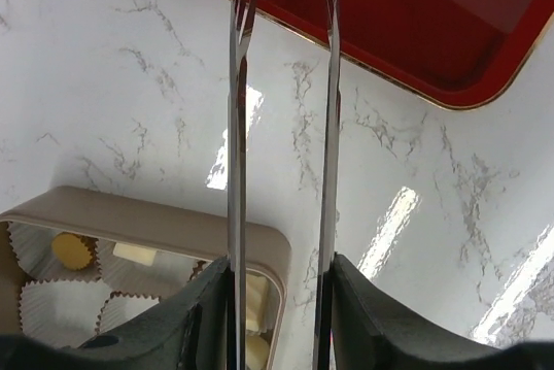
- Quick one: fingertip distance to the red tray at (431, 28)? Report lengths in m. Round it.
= 0.17
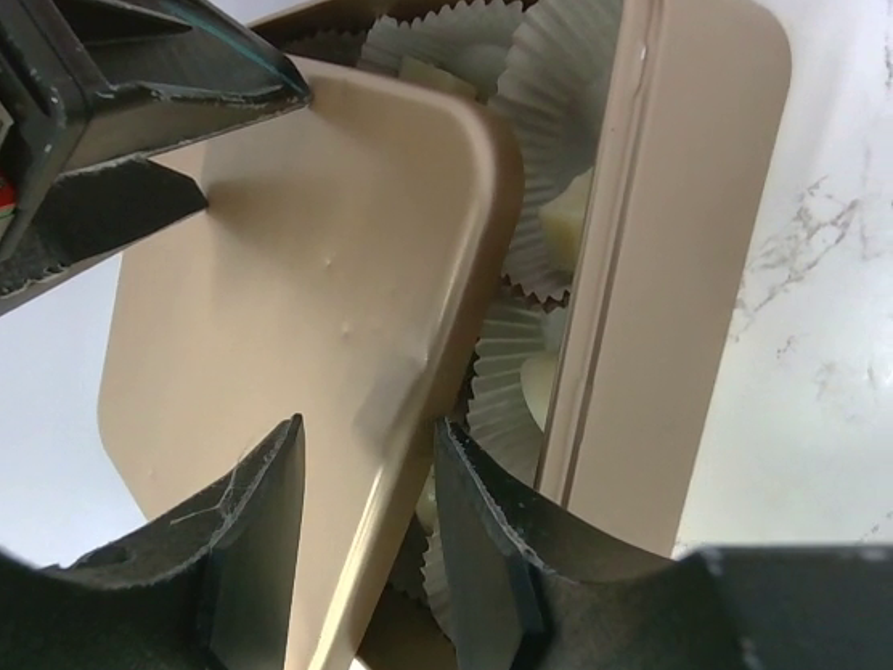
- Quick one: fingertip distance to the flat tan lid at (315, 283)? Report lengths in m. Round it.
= 0.05
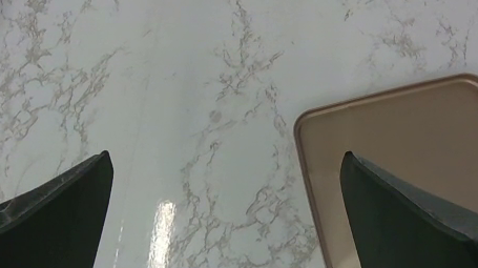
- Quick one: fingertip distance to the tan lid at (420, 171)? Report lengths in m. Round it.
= 0.29
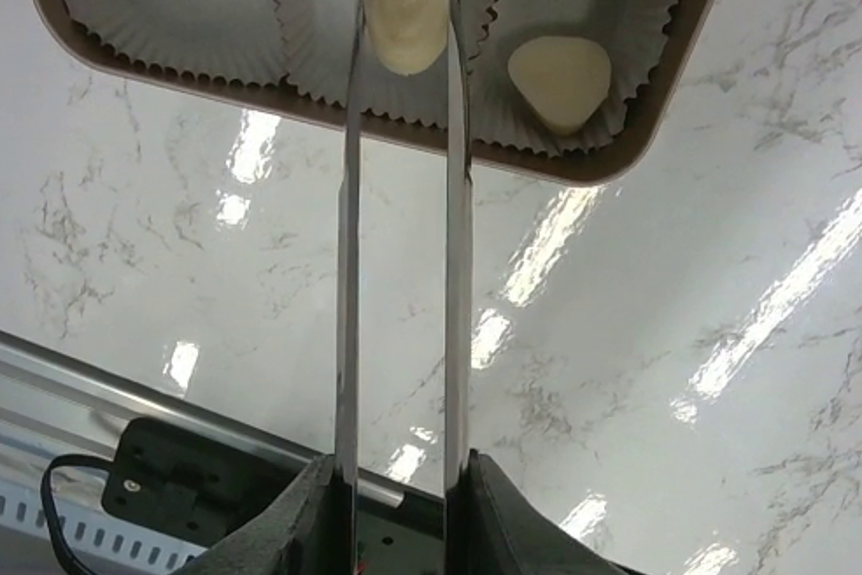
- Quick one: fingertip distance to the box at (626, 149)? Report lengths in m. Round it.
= 0.13
